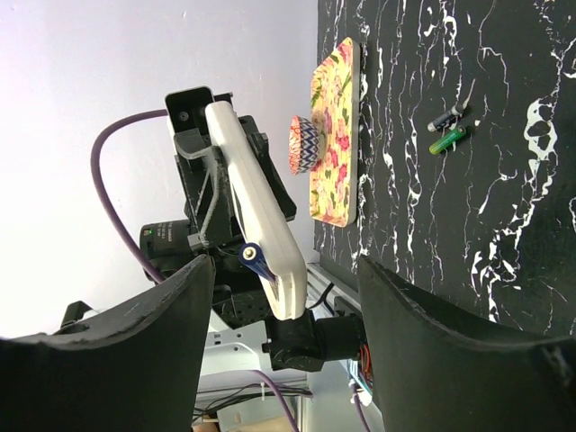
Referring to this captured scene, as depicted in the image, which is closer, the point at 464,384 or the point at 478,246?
the point at 464,384

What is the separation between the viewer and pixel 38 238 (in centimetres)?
70.8

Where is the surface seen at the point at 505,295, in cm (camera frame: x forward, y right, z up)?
(27.8, 17.0, -6.0)

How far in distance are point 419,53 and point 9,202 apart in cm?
77.9

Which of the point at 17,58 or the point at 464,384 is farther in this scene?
the point at 17,58

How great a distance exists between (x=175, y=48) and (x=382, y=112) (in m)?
0.48

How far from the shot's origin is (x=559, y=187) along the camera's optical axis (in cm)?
23.4

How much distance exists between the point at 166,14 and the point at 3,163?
0.43 m

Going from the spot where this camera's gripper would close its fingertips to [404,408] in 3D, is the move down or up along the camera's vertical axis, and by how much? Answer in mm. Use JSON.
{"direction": "down", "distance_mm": 30}

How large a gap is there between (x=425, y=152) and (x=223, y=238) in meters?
0.25

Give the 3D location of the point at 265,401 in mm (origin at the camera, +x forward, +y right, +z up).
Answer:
(906, -66, -470)

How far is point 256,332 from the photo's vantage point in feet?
1.55

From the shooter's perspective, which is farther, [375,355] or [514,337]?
[375,355]

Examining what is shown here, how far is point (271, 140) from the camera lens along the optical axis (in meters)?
0.78

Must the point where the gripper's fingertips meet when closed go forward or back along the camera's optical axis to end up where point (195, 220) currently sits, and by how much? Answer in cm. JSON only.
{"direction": "forward", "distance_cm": 9.5}

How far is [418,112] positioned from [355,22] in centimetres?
25.3

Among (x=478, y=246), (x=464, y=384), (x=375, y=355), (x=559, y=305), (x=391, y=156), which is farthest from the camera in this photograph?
(x=391, y=156)

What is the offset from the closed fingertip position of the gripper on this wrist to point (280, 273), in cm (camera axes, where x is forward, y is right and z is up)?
(0.2, -0.3, -0.3)

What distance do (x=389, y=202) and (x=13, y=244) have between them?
73.3 centimetres

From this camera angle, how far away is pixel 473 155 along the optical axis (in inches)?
12.20

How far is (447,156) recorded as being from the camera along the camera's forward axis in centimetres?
34.4

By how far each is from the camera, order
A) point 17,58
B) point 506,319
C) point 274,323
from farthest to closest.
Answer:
point 17,58 → point 274,323 → point 506,319

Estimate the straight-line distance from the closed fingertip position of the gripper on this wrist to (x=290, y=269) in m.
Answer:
0.003

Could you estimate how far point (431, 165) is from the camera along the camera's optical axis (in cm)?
37.0

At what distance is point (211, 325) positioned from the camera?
1.283 ft

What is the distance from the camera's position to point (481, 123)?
0.988ft

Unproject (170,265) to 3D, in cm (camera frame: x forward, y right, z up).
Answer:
(32.1, -11.0, -4.1)
